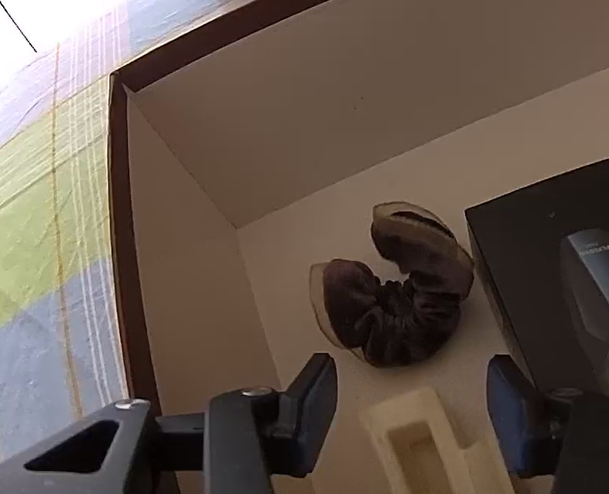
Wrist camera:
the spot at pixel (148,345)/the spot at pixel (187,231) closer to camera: spot at pixel (148,345)
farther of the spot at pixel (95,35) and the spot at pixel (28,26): spot at pixel (28,26)
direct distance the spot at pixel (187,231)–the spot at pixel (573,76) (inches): 8.1
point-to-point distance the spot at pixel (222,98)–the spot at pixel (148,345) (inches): 4.4
